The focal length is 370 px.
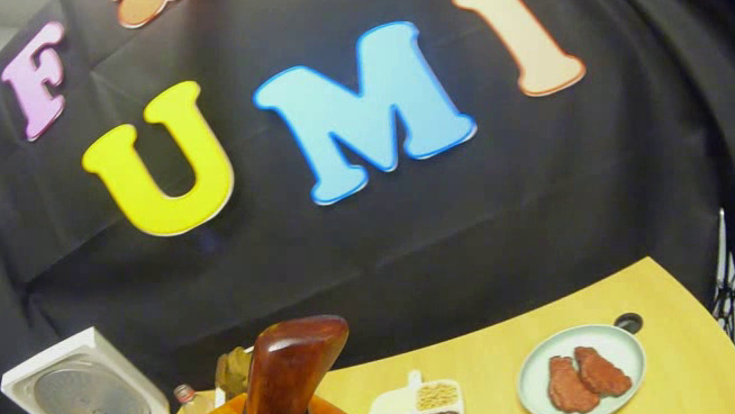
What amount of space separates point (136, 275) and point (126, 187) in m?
0.239

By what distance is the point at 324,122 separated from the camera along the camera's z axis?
658 millimetres

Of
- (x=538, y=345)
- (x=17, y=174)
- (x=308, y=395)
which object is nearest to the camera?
(x=308, y=395)

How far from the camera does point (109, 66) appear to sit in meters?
0.598

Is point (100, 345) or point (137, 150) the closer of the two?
point (100, 345)

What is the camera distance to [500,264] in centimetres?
71.5

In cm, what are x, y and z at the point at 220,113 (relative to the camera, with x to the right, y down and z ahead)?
(-27.2, -21.4, 63.9)

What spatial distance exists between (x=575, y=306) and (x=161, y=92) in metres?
0.928

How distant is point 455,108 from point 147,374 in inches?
40.58

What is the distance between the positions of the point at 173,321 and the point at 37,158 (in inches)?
23.85

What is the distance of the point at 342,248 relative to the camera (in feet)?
2.329

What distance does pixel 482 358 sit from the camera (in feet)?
1.847

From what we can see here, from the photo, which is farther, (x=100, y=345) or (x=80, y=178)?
(x=80, y=178)

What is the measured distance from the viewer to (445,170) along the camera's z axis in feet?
2.242

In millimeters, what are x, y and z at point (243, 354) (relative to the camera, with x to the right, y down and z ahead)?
(-195, 277, 523)

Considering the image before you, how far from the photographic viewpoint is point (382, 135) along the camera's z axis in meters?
0.670

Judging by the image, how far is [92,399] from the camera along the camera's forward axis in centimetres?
33.6
